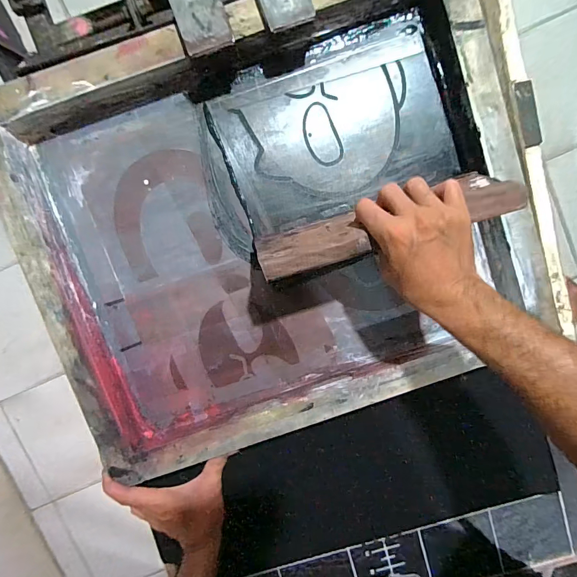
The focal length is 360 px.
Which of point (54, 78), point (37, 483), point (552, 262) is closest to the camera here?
point (54, 78)

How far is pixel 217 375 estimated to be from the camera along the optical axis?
1.521 feet

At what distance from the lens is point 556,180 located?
116.5 cm

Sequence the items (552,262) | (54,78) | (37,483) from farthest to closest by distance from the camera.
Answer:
(37,483), (552,262), (54,78)

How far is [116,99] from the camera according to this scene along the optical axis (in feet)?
1.411

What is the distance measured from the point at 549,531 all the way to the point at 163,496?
52.9cm

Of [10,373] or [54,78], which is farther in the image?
[10,373]

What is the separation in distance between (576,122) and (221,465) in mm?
1468

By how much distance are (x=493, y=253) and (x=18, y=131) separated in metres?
0.581

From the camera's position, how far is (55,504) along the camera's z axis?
1.295 meters

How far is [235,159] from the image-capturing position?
0.449 meters

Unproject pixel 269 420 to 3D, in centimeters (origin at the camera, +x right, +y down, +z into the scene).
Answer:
(-2.2, 16.2, 42.7)

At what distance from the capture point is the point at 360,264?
44.9 cm

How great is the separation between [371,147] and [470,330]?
0.261 meters

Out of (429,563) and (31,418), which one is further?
(31,418)

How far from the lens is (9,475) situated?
4.188ft

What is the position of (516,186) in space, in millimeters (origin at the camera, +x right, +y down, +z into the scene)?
(215, -95, 339)

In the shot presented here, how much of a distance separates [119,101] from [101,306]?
244 mm

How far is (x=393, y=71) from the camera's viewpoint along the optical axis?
1.456 feet

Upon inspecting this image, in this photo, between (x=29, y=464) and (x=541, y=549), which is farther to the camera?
(x=29, y=464)

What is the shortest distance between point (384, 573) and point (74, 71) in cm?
73.0

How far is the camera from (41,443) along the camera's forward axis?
1.326 metres

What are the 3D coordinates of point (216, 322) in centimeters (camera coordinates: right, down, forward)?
(-9.1, 4.5, 46.0)
